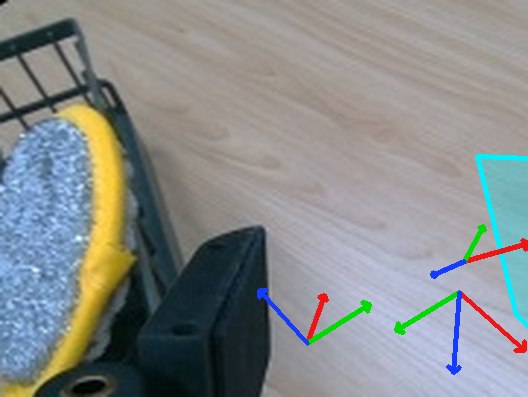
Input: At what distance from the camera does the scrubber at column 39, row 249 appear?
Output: 25.0cm.
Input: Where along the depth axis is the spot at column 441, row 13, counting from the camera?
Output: 47.5cm.
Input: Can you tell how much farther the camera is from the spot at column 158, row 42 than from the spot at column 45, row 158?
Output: 26.1cm.
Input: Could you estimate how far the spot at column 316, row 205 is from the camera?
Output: 37.9cm.
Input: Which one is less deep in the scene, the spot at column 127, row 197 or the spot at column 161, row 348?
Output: The spot at column 161, row 348.
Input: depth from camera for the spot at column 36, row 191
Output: 26.2cm.
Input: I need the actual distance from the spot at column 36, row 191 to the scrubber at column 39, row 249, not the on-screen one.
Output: 2.5cm.
